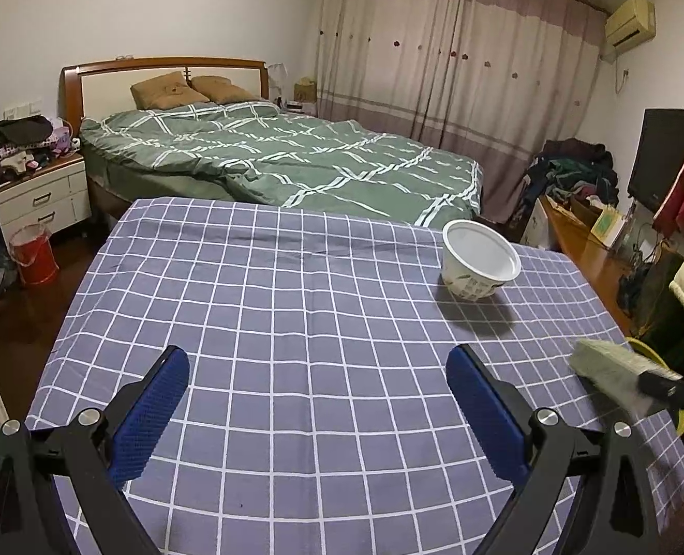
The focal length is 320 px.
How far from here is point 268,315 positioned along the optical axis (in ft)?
0.832

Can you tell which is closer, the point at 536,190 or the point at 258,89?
the point at 536,190

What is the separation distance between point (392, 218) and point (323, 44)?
9.969ft

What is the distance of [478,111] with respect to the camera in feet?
8.234

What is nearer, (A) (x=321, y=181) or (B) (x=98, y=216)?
(A) (x=321, y=181)

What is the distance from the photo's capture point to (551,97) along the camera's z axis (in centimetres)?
213.0

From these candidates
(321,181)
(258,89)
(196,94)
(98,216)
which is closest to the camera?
(321,181)

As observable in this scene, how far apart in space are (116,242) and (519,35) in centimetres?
335.9

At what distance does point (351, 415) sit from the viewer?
0.639ft

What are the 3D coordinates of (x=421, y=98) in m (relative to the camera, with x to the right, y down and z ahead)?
(0.817, -1.726, 2.682)

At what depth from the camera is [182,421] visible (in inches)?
6.35

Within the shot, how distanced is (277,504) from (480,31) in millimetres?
3392

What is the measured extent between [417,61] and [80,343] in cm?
332.3

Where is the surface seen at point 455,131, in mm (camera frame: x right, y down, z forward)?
(1119, -1378, 2689)

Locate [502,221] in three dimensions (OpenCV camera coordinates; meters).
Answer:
(1.590, -0.529, 2.813)

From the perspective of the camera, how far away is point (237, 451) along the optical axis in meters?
0.157

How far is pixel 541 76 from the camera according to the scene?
6.753 feet

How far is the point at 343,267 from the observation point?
1.079 feet

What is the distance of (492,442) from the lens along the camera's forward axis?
0.074 meters

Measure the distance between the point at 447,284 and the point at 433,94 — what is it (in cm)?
299.0

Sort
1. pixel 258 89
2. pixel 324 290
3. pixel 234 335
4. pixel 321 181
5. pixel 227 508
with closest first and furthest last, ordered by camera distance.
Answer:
pixel 227 508 < pixel 234 335 < pixel 324 290 < pixel 321 181 < pixel 258 89

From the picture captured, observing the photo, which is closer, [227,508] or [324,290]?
[227,508]

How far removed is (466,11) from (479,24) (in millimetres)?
182
